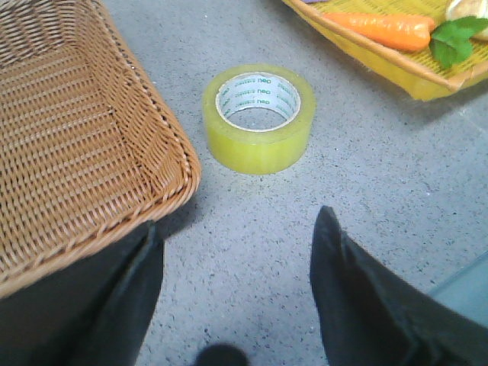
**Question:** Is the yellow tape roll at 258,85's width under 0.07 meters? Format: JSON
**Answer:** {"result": false}

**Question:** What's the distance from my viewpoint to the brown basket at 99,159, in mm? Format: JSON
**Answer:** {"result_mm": 360}

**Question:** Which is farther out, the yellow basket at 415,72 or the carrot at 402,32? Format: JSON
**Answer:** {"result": "carrot"}

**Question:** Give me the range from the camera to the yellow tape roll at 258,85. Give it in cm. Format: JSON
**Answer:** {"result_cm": 39.5}

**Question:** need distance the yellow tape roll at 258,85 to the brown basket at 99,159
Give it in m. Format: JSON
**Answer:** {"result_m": 0.176}

